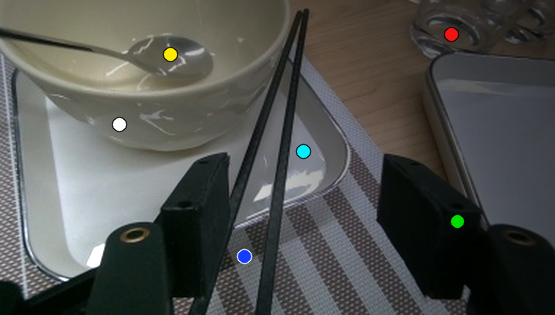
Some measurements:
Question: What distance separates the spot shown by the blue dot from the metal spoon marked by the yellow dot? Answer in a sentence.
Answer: Between the spot shown by the blue dot and the metal spoon marked by the yellow dot, the distance is 12.0 centimetres.

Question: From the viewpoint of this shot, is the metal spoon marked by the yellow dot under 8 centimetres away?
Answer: Nope

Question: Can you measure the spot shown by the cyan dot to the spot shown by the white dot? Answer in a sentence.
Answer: The 3D distance between the spot shown by the cyan dot and the spot shown by the white dot comes to 9.8 centimetres.

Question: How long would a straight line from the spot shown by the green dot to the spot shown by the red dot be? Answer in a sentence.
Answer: distance from the spot shown by the green dot to the spot shown by the red dot is roughly 21.1 centimetres

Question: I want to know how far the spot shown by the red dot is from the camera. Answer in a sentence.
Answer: The spot shown by the red dot has a depth from the camera of 22.9 centimetres.

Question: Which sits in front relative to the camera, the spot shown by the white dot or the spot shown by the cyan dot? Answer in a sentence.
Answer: In this photo, of the spot shown by the white dot and the spot shown by the cyan dot, the one closer to the camera is the spot shown by the white dot.

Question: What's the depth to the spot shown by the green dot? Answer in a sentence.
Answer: From the viewpoint of this photo, the spot shown by the green dot is 6.6 centimetres away.

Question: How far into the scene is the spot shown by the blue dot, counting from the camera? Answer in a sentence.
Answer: Seen from the camera, the spot shown by the blue dot lies at a depth of 14.8 centimetres.

